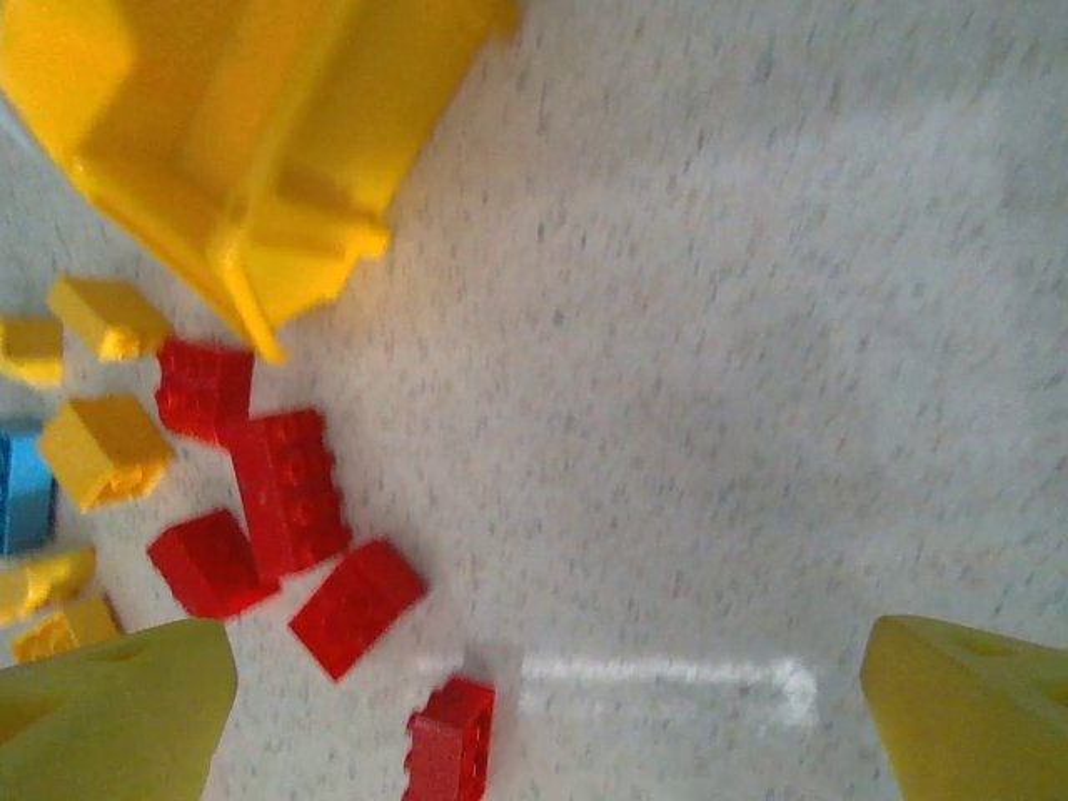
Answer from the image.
(1) To be placed on the yellow bin at (184, 157), does the red lego at (372, 588) have to go down or up in the frame?
Solution: up
(2) in this photo, which way does the yellow bin at (184, 157) have to slide to end up at the red lego at (372, 588): right or left?
Solution: right
(3) Is the red lego at (372, 588) too wide for the fingers, given they open to 0.018 m? Answer yes or no.
Solution: yes
